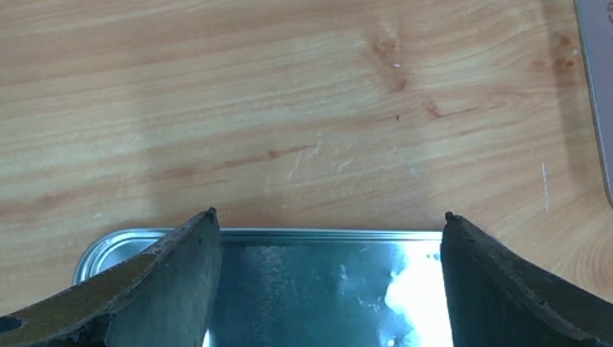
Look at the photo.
<question>In three-dimensional space, how far apart are pixel column 110, row 321 and pixel column 305, row 223?
(A) 16.0 cm
(B) 9.4 cm</question>
<answer>A</answer>
<question>What's the range from the camera to pixel column 533, row 286?
(A) 27.5 cm
(B) 16.1 cm
(C) 9.4 cm</question>
<answer>C</answer>
<question>From this vantage point, how far off is pixel column 110, row 321?
(A) 28.2 cm
(B) 14.8 cm
(C) 7.8 cm
(D) 53.8 cm</question>
<answer>C</answer>
<question>Calculate the distance from pixel column 509, row 198 to pixel column 414, row 258.
(A) 11.9 cm
(B) 5.5 cm</question>
<answer>B</answer>
<question>Find the depth of pixel column 235, row 67.
(A) 10.9 cm
(B) 2.3 cm
(C) 23.6 cm
(D) 5.1 cm</question>
<answer>C</answer>
